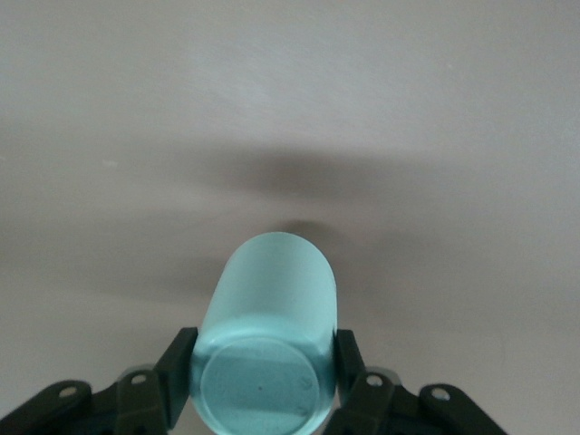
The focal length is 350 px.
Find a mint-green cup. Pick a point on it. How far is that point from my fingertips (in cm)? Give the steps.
Where the fingertips would meet: at (269, 346), depth ≈ 16.4 cm
Mint-green cup: at (263, 380), depth ≈ 12.8 cm
Forward = object depth - fingertip depth = 12.8 - 16.4 = -3.6 cm
Right of the fingertips ≈ 0.0 cm
Down from the fingertips ≈ -0.1 cm
Total distance = sqrt(forward^2 + right^2 + down^2) = sqrt((-3.6)^2 + 0.0^2 + (-0.1)^2) = 3.6 cm
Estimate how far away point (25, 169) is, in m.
0.266
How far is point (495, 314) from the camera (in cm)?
28.8
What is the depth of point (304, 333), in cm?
12.7
